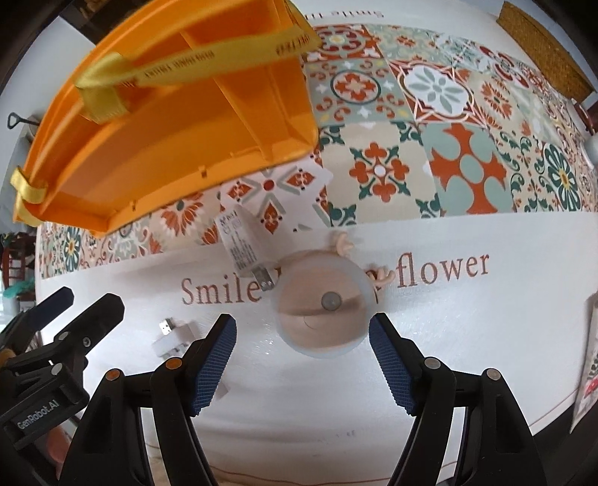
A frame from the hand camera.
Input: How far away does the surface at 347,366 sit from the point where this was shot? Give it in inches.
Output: 6.5 inches.
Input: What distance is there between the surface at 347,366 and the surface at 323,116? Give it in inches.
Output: 8.5 inches.
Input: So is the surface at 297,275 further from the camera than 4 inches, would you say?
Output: Yes.
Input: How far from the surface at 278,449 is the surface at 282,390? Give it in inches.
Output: 3.1 inches.
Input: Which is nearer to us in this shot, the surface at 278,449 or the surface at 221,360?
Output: The surface at 221,360.
